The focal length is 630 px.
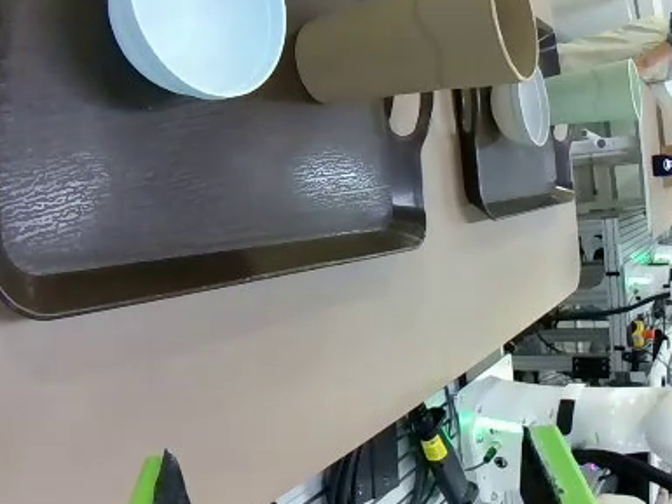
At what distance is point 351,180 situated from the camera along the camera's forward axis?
50.6cm

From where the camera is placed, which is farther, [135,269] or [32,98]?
[135,269]

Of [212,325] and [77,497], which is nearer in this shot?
[77,497]

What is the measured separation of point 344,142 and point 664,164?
6.918 feet

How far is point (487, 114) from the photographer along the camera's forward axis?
29.38 inches

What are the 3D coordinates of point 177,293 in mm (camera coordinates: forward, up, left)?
(331, -22, 85)

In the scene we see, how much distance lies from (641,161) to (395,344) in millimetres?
1862

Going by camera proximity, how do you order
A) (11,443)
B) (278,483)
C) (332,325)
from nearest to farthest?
(11,443)
(278,483)
(332,325)

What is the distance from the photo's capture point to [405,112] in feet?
1.932

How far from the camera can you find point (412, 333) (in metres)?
0.585

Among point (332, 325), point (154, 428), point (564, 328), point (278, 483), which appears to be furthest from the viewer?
point (564, 328)

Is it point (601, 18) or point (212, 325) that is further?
point (601, 18)

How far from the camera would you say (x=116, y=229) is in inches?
12.91

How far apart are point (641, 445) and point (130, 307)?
0.810 m

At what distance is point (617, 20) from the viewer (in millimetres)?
3617

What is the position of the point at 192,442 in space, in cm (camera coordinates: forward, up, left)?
(36.6, -11.4, 8.8)

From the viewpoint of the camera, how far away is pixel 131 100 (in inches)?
13.23

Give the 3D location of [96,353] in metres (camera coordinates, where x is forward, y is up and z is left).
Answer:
(0.317, -0.053, 0.127)

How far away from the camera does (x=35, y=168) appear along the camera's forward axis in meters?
0.288

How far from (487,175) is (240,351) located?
443 millimetres

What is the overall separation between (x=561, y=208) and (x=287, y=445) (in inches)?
28.75

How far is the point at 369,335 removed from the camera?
52.3 cm

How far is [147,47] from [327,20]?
0.189 meters
